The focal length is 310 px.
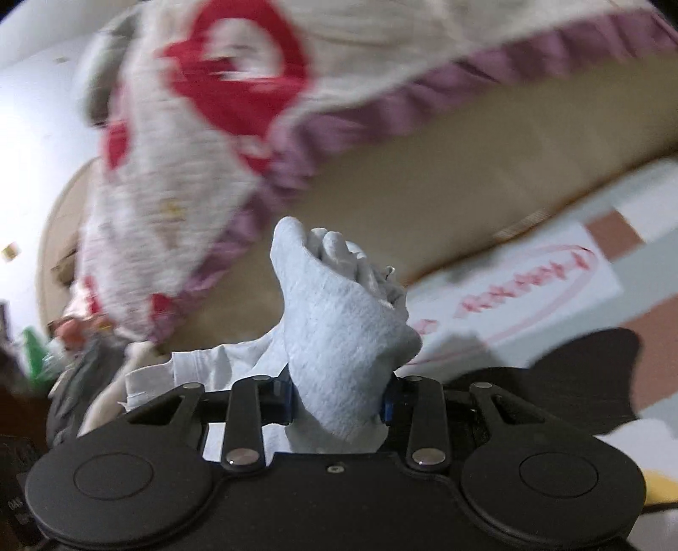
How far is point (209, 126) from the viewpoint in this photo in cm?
33.9

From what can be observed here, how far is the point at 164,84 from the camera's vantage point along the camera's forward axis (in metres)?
0.317

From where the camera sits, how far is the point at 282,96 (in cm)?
26.5

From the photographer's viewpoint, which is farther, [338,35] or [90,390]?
[90,390]

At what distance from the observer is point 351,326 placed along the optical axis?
0.110 meters

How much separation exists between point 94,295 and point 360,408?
3.454ft

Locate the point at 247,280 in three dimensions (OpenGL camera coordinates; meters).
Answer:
(-0.146, 0.025, -0.519)

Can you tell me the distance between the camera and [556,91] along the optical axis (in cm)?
20.8

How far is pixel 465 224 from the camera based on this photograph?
0.349 m

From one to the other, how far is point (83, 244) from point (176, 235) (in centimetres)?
52.2

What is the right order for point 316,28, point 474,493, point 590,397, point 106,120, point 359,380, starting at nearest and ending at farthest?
point 474,493, point 359,380, point 590,397, point 316,28, point 106,120

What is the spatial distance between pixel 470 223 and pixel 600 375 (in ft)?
0.797

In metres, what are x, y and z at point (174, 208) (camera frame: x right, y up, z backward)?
(-0.254, 0.137, -0.444)

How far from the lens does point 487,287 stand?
0.301m

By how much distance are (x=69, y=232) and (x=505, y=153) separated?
1680mm

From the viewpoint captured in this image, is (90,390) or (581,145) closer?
(581,145)

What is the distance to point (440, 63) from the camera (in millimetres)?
228

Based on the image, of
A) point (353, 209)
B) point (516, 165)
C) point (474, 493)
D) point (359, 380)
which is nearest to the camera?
point (474, 493)

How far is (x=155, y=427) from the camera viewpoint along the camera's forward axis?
62mm

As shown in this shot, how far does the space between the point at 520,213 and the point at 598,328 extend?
0.621 feet

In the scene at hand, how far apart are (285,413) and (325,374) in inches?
0.76

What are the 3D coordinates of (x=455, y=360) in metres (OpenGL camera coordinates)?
(0.107, -0.058, -0.263)
